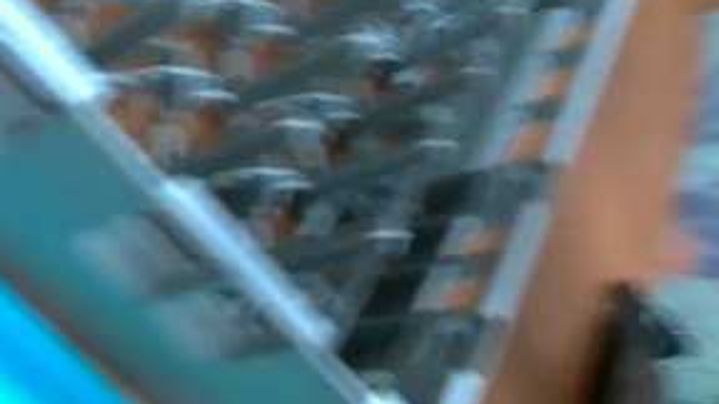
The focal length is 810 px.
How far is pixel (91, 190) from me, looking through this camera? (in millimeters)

236 millimetres

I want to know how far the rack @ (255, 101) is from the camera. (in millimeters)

363 millimetres

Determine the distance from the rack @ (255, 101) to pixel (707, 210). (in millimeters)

898 millimetres

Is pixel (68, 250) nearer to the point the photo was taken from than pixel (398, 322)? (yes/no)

Yes

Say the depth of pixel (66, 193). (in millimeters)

241 millimetres

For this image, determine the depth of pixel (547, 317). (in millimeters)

520 millimetres

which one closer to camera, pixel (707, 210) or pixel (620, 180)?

Pixel (620, 180)

